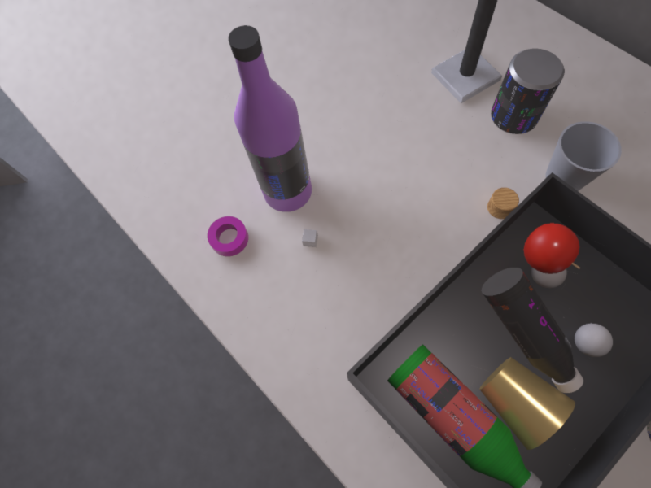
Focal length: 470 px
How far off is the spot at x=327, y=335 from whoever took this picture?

63.5 cm.

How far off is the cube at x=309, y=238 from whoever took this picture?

67.1 cm.

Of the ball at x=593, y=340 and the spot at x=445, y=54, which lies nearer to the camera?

The ball at x=593, y=340.

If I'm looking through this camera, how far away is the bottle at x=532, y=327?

50.0 cm.

